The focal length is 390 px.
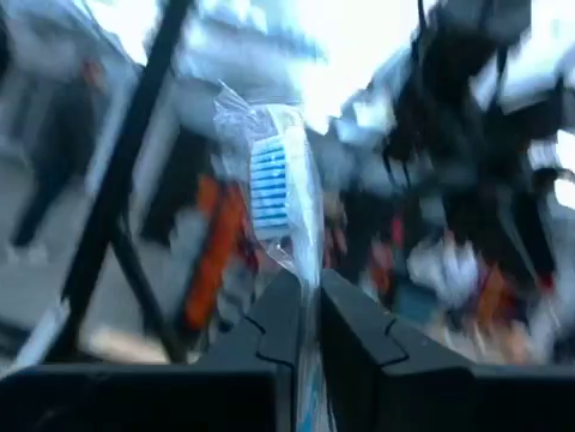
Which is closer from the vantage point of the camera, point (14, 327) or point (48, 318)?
point (48, 318)

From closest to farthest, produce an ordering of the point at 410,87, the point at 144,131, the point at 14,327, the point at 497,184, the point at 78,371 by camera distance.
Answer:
the point at 78,371 → the point at 497,184 → the point at 410,87 → the point at 144,131 → the point at 14,327

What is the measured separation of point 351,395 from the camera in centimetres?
7.1

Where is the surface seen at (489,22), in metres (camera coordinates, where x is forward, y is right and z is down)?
(0.264, 0.135, -0.130)

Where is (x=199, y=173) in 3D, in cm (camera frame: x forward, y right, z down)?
(255.2, -59.3, -28.5)

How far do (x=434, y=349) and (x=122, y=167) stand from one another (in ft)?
1.633

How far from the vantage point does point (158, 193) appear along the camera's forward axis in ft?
8.528

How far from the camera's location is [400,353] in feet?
0.200

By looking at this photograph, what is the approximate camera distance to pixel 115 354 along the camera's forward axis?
0.574m

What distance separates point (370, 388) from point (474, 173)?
0.915 ft

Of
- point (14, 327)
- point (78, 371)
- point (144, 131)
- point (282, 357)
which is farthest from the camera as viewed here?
point (14, 327)

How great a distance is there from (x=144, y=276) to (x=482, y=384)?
0.550 meters

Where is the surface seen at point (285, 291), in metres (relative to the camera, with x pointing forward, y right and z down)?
(0.088, -0.001, 0.017)

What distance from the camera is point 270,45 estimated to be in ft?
7.678

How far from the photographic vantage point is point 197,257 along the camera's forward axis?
8.028ft

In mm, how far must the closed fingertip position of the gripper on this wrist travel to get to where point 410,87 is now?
283

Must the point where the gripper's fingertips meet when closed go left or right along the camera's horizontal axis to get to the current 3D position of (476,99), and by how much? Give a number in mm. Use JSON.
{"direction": "right", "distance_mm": 143}

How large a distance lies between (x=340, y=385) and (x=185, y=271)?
8.222ft

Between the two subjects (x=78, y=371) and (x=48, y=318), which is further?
(x=48, y=318)

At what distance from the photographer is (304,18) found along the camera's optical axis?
2.267m

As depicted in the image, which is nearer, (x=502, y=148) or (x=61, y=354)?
(x=502, y=148)

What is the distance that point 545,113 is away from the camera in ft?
0.942

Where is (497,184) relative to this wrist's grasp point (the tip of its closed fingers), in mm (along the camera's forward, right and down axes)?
(184, 151, -43)

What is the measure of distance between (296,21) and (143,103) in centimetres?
207.1

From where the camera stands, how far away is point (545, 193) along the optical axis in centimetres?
31.9

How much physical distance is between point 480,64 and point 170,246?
8.098 ft

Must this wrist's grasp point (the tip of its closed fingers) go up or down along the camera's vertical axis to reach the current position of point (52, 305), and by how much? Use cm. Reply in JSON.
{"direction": "down", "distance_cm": 10.2}
